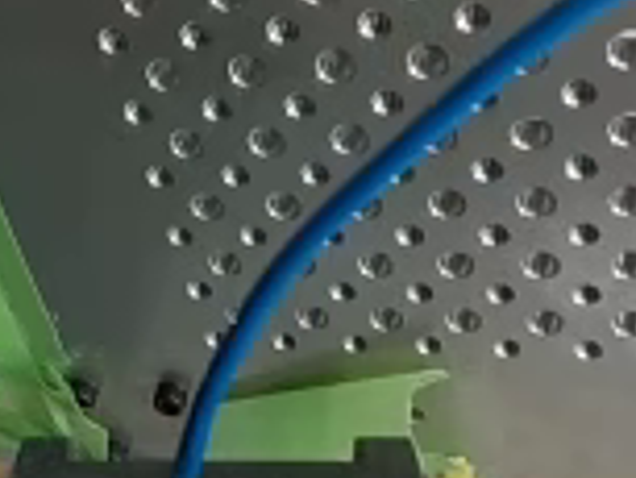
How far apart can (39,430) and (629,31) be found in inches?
9.26

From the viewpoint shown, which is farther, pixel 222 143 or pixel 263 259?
pixel 263 259

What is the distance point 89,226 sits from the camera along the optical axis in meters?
0.333

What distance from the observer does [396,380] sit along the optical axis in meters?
0.350

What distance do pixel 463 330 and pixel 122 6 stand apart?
123 mm

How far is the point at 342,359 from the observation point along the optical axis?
1.149ft

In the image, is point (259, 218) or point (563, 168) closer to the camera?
point (563, 168)

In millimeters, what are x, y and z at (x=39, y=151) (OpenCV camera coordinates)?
(-71, -22, 317)

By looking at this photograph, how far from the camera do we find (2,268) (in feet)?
1.156

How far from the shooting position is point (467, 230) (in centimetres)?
30.7

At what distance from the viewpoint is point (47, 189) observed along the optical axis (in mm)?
326

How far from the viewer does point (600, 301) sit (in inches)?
12.41

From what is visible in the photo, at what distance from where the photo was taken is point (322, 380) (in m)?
0.357

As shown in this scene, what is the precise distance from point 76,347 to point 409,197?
12.3 cm

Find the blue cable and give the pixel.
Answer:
(471, 81)

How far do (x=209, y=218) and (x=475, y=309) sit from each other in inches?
2.84

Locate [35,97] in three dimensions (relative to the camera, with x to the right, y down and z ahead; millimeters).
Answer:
(-69, -35, 304)

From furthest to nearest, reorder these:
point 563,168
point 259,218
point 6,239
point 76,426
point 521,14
point 76,426, point 6,239, point 259,218, point 563,168, point 521,14
